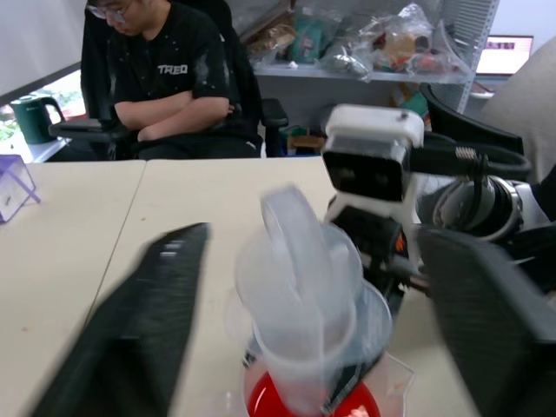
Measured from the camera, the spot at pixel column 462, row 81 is 143.9 centimetres away.
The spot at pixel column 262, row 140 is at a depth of 112.3 centimetres.
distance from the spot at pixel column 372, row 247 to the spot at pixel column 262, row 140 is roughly 96.2 centimetres
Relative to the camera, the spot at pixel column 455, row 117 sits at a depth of 81.8 centimetres.
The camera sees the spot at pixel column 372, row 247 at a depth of 20.1 centimetres.
